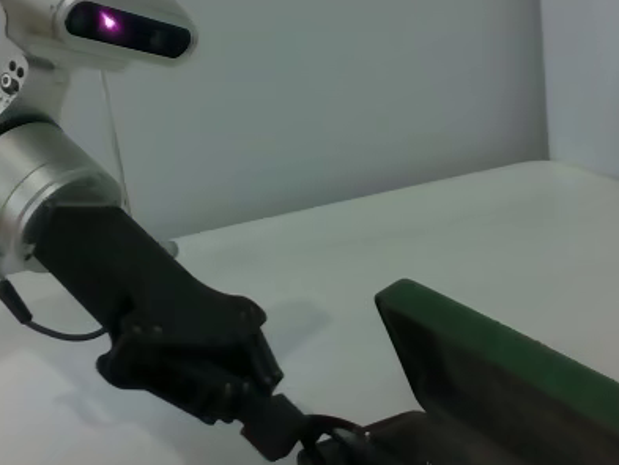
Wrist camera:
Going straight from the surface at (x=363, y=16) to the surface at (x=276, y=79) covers 9.4 cm.
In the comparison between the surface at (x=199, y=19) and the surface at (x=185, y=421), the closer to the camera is the surface at (x=185, y=421).
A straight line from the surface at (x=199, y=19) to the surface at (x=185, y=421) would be 37.6 cm long.
